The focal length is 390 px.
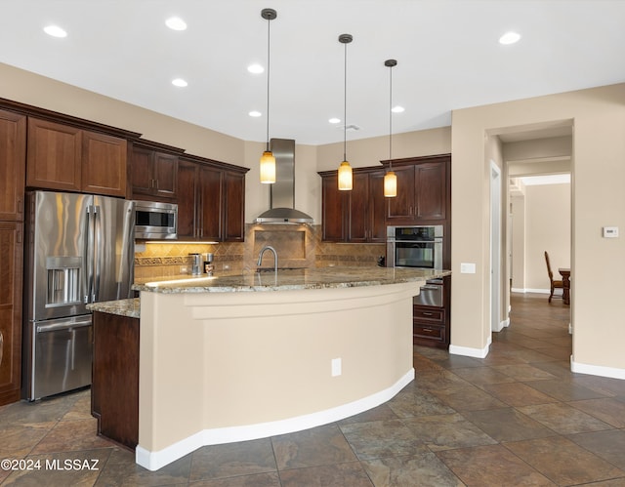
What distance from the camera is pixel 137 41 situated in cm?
319

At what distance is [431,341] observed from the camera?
5152mm

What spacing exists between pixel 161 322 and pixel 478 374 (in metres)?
3.29

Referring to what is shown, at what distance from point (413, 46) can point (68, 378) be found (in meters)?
4.22

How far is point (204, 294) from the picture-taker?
8.25 feet

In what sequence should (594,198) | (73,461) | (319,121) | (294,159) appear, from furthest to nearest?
(294,159) > (319,121) > (594,198) > (73,461)

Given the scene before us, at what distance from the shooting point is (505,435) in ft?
9.07

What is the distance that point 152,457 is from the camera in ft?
7.57

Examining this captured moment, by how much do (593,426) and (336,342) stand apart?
2.03 metres

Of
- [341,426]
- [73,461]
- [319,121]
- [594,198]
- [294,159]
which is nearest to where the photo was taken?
[73,461]

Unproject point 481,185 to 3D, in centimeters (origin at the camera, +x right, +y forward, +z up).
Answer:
(203, 464, 69)

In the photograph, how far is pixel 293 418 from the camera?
2781 millimetres

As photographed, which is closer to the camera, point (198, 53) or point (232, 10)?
point (232, 10)

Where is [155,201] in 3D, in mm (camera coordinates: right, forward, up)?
(-1877, 4637, 503)

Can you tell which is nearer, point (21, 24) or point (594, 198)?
point (21, 24)

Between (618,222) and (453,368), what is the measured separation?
7.42 feet

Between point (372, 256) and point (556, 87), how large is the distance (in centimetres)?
329

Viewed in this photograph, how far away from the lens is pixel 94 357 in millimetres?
2738

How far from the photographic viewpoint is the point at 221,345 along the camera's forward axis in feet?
8.54

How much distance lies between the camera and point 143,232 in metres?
4.37

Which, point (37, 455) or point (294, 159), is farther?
point (294, 159)

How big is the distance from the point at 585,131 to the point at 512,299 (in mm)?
6274

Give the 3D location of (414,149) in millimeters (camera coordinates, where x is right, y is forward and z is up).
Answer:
(1495, 5672, 1373)
